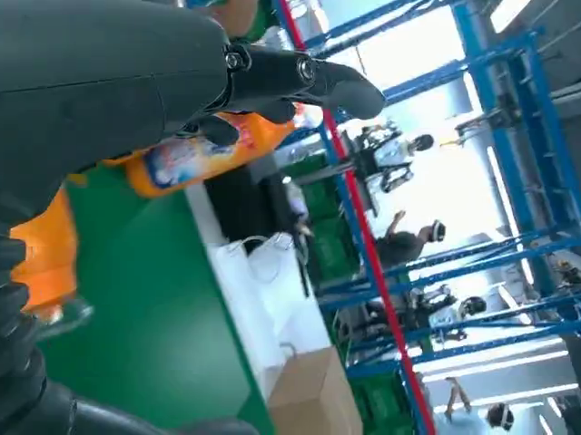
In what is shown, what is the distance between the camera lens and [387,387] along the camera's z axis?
2.548 metres

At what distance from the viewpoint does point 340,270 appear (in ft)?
7.776

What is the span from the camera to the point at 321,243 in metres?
2.374

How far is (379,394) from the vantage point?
2.548 meters

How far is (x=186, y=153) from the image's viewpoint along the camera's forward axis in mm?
549

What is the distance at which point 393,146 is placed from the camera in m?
4.005

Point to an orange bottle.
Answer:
(201, 155)

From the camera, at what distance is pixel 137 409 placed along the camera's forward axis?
0.444 metres

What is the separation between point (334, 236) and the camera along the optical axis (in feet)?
7.757
